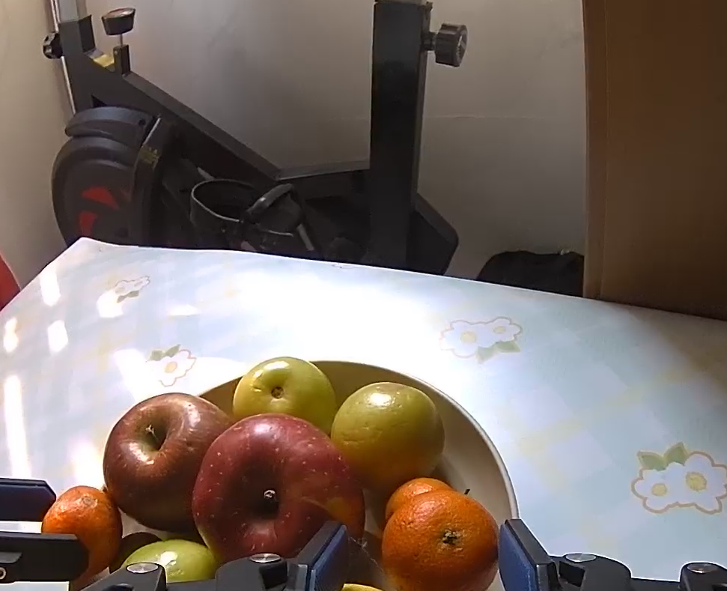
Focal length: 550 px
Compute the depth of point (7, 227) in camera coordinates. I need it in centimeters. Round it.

109 centimeters

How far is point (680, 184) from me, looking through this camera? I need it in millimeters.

274 millimeters

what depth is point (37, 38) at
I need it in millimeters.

1064 millimeters

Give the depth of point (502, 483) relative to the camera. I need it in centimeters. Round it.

20 centimeters

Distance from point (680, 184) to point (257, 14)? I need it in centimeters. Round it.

93 centimeters

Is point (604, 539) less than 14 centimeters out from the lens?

Nope

